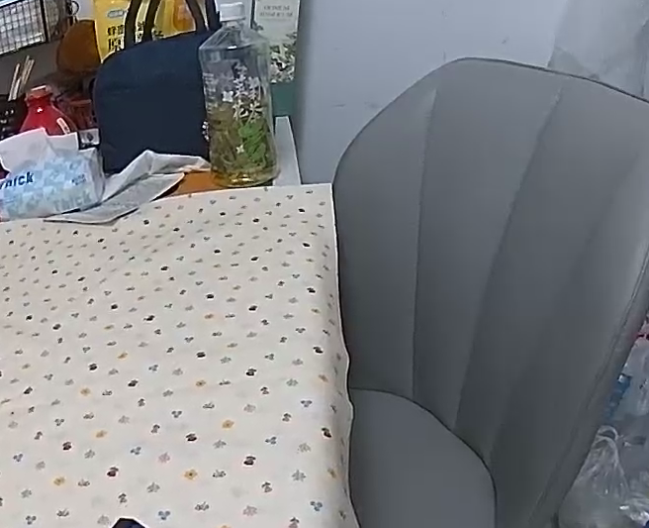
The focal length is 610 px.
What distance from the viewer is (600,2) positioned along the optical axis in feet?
3.468

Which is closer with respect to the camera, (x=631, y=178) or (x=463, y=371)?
(x=631, y=178)

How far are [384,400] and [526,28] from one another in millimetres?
798

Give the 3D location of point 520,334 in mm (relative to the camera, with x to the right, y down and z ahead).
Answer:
(220, 77, 654)

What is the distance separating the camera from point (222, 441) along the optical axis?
378mm

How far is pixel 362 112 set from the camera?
1.194 m

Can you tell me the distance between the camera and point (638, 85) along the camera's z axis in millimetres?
1114

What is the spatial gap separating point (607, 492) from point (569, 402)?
0.574 metres

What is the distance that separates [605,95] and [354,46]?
626 millimetres

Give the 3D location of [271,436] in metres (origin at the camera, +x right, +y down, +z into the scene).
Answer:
(-0.035, 0.110, 0.381)

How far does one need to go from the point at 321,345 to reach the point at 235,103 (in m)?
0.385

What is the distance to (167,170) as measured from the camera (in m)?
0.838

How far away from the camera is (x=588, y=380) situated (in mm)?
493

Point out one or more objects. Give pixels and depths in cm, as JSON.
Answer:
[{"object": "grey chair", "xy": [493, 278], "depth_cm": 70.9}]

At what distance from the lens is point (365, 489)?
702 millimetres

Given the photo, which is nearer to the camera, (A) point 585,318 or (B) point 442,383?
(A) point 585,318

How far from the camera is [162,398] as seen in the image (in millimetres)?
420

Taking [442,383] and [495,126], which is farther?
[442,383]
